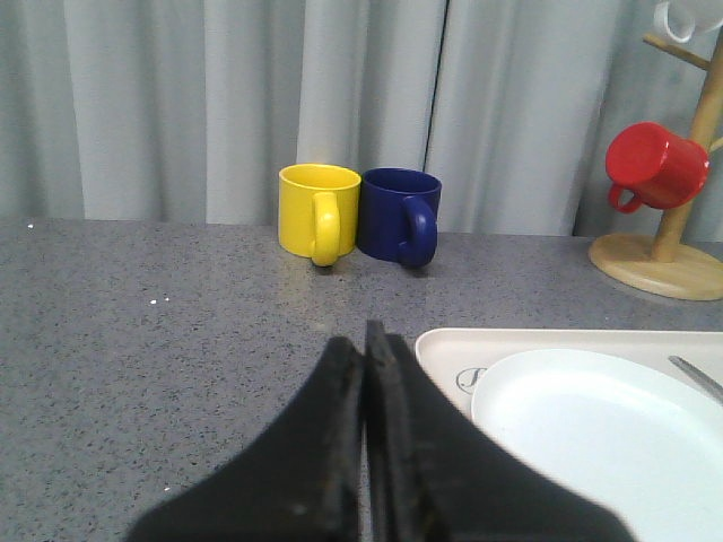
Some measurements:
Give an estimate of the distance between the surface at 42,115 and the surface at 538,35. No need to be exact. Approx. 0.57 m.
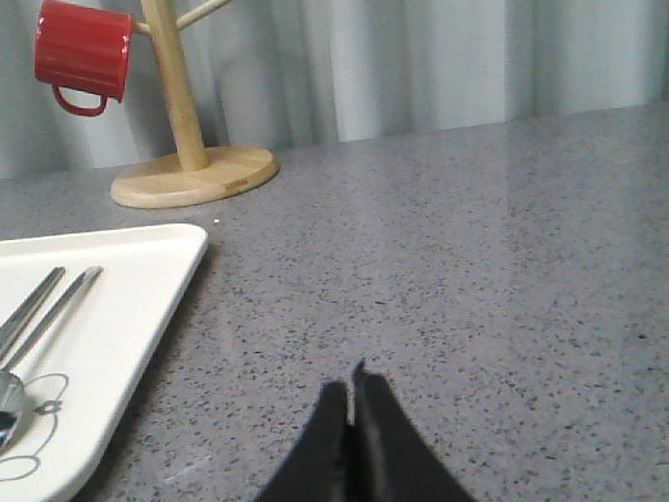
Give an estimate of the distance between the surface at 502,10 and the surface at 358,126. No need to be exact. Approx. 0.17 m.
